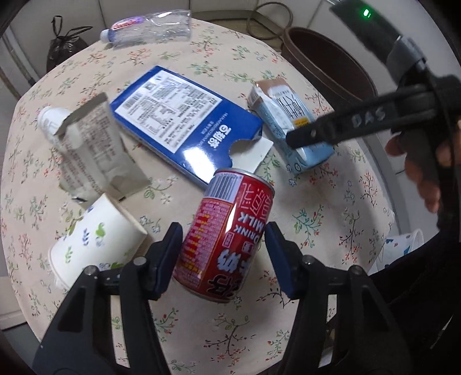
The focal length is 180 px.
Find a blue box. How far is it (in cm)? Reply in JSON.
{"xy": [187, 121], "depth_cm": 16.3}
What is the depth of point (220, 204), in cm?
10.4
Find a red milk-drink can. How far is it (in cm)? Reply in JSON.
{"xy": [223, 234], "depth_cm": 9.7}
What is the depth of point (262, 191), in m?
0.107
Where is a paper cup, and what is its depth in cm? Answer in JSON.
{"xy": [95, 242], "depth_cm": 9.7}
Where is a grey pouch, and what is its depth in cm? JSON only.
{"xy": [95, 150], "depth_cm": 11.1}
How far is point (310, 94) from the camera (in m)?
0.235
